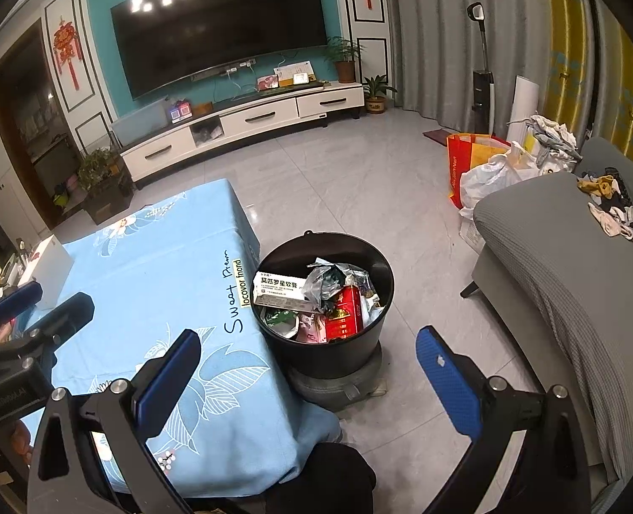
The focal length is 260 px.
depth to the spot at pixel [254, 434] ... 25.3 cm
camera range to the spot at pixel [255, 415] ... 27.0 cm
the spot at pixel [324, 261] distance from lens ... 46.3 cm
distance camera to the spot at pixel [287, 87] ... 174.3 cm
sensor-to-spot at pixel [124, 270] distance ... 47.3 cm
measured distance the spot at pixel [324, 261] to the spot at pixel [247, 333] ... 18.8 cm
